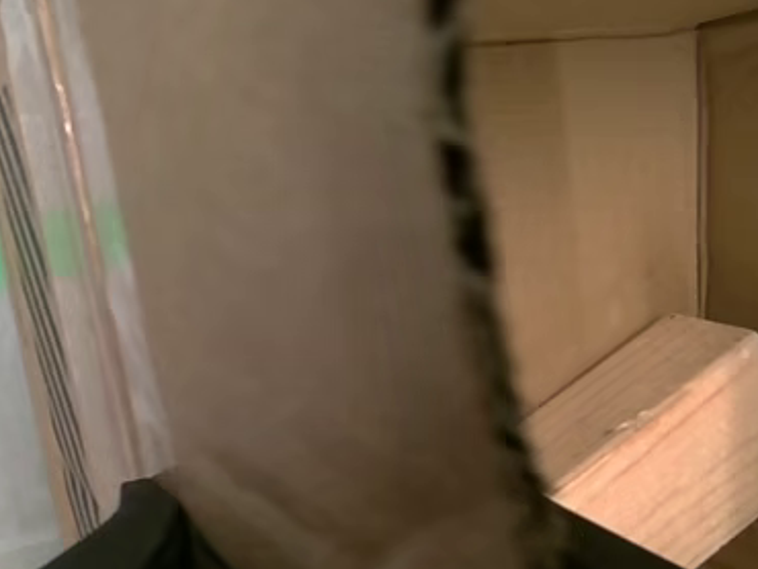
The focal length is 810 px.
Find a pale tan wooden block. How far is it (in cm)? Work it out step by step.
Position in the image: (664, 447)
Opposite edges: (610, 357), (741, 530)
Size in the image = sqrt((741 - 610)**2 + (530 - 357)**2) = 217 px
Real size ~ 6.7 cm
Depth = focal length * real size / size in the image = 810 * 6.7 / 217 = 25.0 cm
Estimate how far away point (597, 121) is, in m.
0.263
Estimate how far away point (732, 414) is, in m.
0.244
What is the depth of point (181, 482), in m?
0.098
